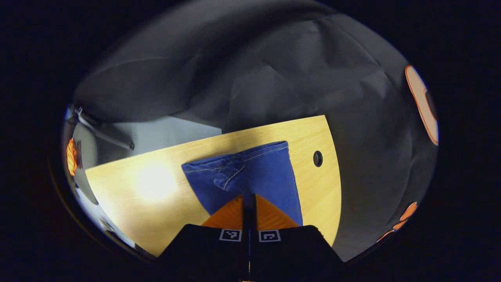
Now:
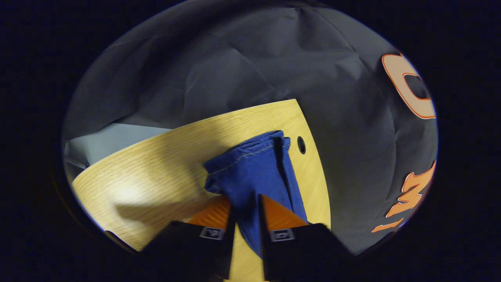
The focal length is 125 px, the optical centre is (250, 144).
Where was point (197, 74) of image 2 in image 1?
[240, 86]
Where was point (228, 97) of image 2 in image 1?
[266, 108]
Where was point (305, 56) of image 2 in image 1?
[331, 73]
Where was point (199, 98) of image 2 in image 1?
[242, 105]
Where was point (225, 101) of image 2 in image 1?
[263, 111]
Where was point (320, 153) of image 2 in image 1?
[340, 169]
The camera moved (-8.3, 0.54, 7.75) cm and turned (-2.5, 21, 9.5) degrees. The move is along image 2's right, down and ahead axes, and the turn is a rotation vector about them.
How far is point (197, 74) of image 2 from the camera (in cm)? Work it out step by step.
Same point in image 1: (240, 86)
Lens distortion: too large to triangulate
Estimated depth ≈ 42.6 cm
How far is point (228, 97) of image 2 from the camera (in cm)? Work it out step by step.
Same point in image 1: (266, 108)
Lens distortion: too large to triangulate
Estimated depth ≈ 51.3 cm
